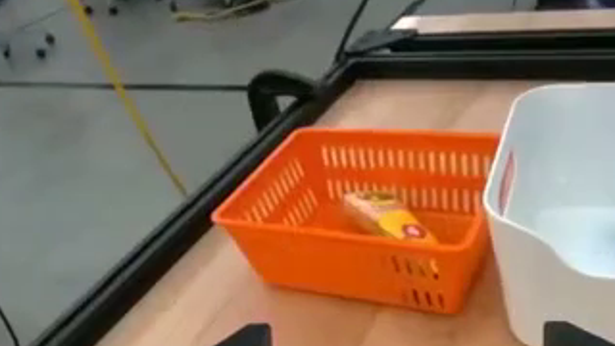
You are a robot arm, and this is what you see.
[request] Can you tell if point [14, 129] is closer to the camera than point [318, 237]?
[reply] No.
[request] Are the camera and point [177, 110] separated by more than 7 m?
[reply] No.
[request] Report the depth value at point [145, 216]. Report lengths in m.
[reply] 2.25
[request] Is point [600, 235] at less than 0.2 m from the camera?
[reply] No.
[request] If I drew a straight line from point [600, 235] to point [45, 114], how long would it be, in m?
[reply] 3.51
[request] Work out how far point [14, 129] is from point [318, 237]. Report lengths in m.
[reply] 3.40
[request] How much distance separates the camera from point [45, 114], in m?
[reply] 3.46
